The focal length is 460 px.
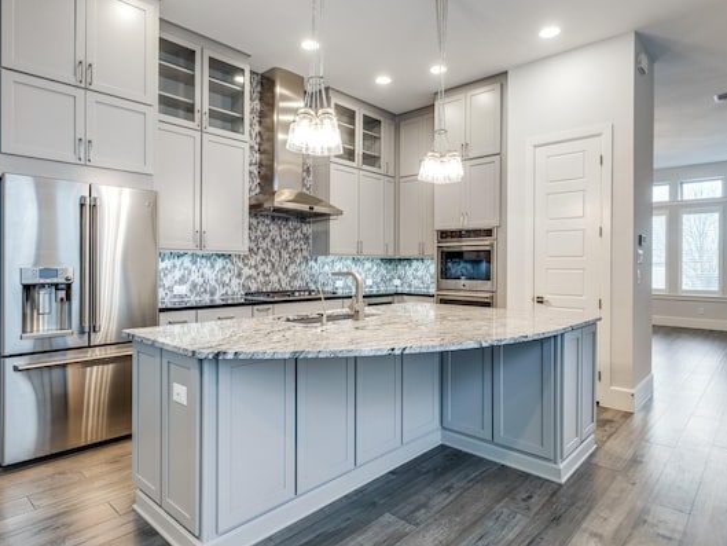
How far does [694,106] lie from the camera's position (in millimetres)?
5460

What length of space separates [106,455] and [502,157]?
4201 mm

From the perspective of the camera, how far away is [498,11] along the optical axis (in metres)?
3.40

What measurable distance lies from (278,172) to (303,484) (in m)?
3.06

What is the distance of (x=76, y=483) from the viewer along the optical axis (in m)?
2.52

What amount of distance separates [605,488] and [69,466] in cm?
309

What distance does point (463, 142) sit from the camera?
4887 mm

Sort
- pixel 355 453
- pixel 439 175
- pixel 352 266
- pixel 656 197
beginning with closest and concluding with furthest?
pixel 355 453 < pixel 439 175 < pixel 352 266 < pixel 656 197

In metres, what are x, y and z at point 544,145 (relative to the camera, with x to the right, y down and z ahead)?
(1.69, -1.19, 4.23)

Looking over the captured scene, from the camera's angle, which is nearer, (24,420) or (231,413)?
(231,413)

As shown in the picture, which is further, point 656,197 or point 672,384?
point 656,197

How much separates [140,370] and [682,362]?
242 inches

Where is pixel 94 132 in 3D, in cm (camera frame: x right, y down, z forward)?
(-176, -92, 296)

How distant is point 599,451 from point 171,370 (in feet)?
8.90

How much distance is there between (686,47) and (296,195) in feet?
12.2

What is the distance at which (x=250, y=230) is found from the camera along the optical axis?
182 inches

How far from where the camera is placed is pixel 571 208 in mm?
4079

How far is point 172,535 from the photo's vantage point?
1.97 meters

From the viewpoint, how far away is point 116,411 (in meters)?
3.05

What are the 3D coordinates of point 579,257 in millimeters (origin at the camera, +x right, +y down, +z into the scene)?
(1913, -136, 4037)

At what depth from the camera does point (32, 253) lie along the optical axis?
8.88 feet

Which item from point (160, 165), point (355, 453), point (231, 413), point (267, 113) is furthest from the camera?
point (267, 113)

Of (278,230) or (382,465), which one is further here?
(278,230)
